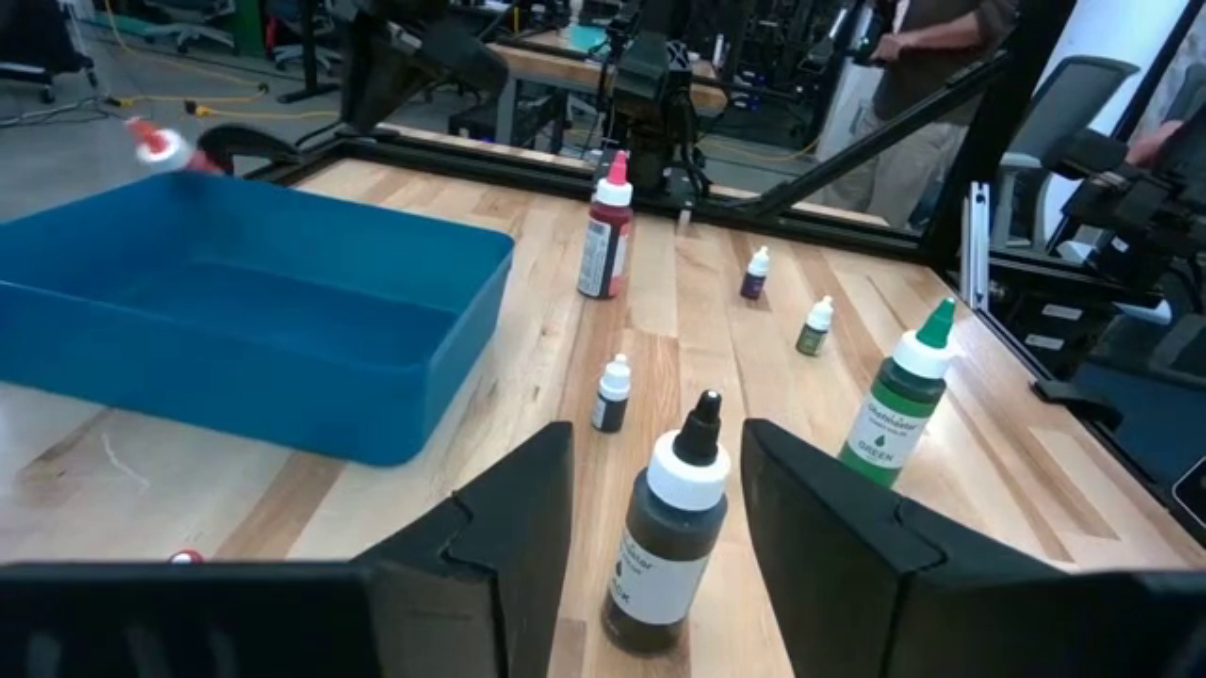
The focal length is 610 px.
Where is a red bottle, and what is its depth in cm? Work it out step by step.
Location: (609, 225)
Endpoints: (598, 298), (621, 151)
Size in the image = √((621 - 598)² + (298 - 151)²) = 149 px
True size ≈ 12.0 cm
Distance = focal length × true size / size in the image = 610 × 12.0 / 149 = 49.1 cm
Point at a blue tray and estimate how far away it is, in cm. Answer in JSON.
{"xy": [253, 309], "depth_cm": 41.1}
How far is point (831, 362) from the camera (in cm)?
49.3
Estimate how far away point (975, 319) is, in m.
0.623
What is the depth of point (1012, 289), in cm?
73.9
